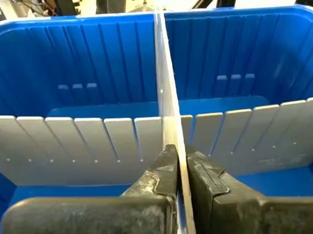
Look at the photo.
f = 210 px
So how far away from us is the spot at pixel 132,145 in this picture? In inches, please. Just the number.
7.7

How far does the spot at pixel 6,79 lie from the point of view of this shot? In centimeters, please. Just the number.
26.3

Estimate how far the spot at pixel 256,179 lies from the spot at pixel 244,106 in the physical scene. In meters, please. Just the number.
0.128

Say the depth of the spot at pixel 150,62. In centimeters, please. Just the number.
29.8

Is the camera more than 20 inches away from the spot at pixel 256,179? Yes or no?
no

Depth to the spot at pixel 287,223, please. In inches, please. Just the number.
1.4

